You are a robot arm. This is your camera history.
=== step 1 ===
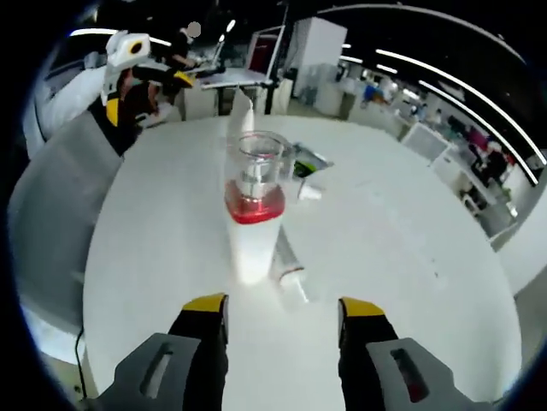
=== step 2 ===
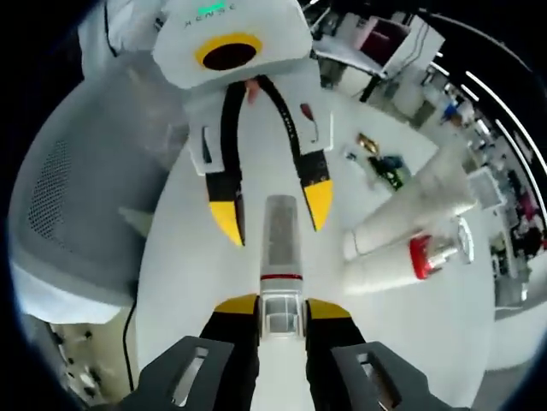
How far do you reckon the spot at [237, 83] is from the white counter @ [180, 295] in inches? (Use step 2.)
About 8.4 inches.

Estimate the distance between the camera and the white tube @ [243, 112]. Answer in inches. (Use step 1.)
About 4.1 inches.

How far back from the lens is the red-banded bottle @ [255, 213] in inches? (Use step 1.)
About 4.5 inches.

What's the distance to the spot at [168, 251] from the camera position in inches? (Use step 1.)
About 8.1 inches.

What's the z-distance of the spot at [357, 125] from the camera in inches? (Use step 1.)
About 31.0 inches.

